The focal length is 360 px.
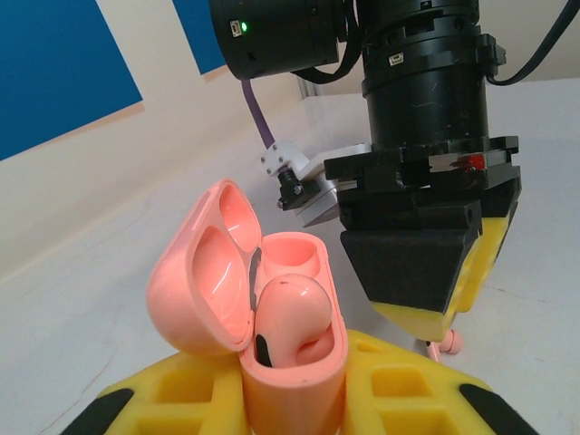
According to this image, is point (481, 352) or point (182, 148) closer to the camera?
point (481, 352)

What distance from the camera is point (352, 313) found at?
256mm

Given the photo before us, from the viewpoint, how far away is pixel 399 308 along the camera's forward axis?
0.17 meters

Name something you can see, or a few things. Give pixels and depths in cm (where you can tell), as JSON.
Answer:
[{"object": "case", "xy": [290, 372], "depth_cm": 6.3}, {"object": "loose earbud", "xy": [450, 341]}]

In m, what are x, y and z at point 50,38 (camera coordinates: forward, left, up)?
(0.473, 0.322, 0.237)

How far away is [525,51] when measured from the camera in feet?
1.84

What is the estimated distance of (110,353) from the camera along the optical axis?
0.29 meters

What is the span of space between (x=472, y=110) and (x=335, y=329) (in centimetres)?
13.5

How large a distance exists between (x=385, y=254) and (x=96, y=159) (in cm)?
51.7

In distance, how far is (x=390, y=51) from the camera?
0.17 m

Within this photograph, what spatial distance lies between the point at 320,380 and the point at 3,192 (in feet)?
1.81

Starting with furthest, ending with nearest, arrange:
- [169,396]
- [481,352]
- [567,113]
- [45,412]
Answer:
1. [567,113]
2. [45,412]
3. [481,352]
4. [169,396]

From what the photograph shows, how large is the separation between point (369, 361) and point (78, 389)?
0.921ft

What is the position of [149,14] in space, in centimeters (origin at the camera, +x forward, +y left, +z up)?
(56.4, 22.7, 32.1)

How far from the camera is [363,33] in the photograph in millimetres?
176

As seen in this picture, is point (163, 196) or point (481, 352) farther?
point (163, 196)

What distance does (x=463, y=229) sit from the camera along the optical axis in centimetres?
14.5

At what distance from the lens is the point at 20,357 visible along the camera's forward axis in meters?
0.32
